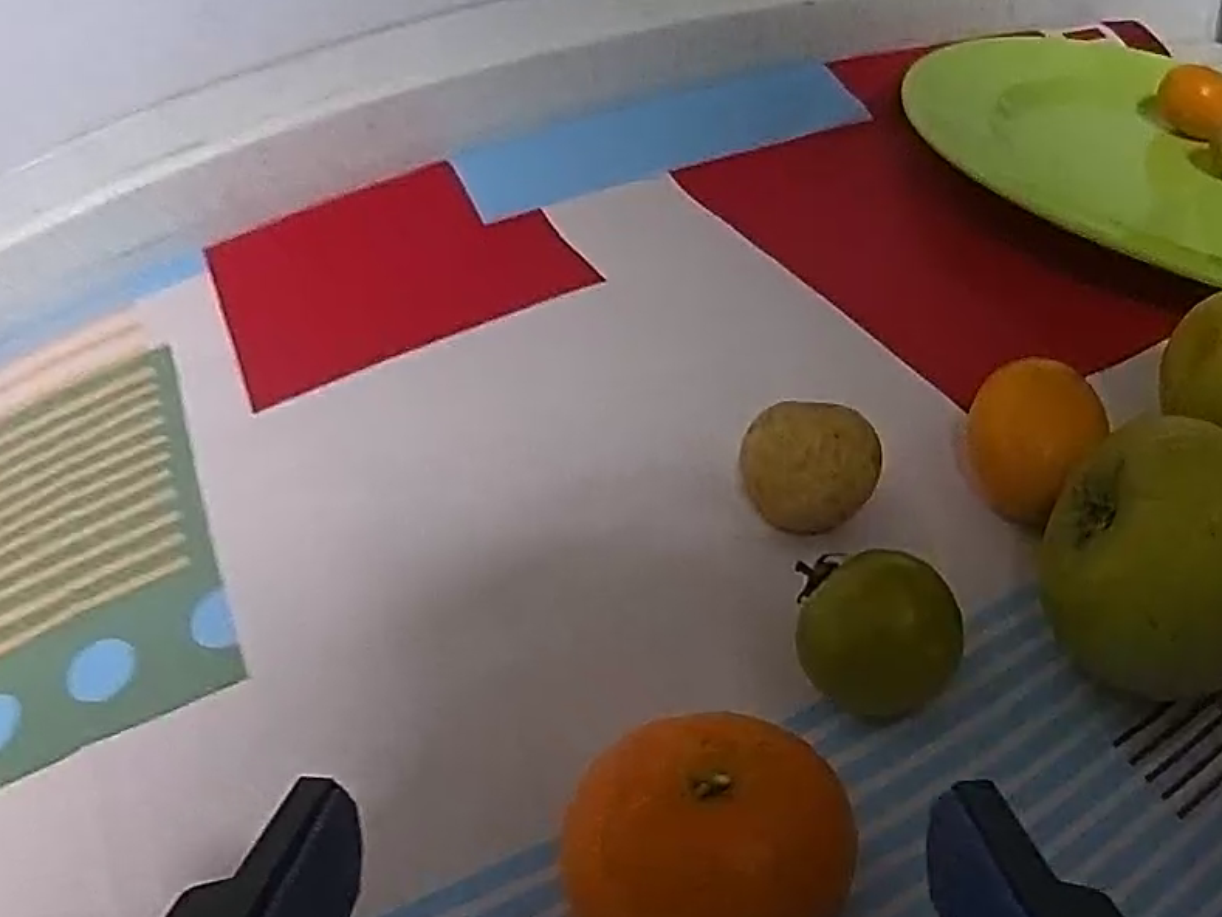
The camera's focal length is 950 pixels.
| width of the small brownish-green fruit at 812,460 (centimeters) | 2.8 |
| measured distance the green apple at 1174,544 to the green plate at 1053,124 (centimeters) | 25.9 |
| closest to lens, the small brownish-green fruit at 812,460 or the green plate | small brownish-green fruit |
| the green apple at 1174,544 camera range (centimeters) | 13.4 |
